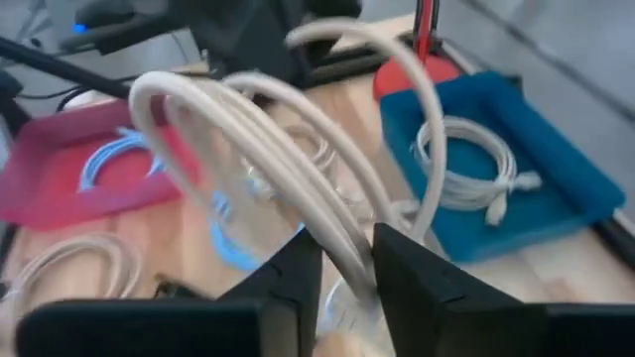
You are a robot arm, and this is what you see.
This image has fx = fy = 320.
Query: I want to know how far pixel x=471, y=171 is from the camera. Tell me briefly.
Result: The estimated depth of pixel x=471, y=171 from the camera is 45 centimeters.
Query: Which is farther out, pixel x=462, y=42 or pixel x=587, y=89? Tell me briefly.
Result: Ranking pixel x=462, y=42 and pixel x=587, y=89 by depth, the farther comes out as pixel x=462, y=42.
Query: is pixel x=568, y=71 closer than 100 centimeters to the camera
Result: No
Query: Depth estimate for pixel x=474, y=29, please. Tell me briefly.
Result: From the lens, pixel x=474, y=29 is about 242 centimeters away.
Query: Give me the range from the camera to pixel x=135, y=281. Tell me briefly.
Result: Pixel x=135, y=281 has a depth from the camera of 39 centimeters.
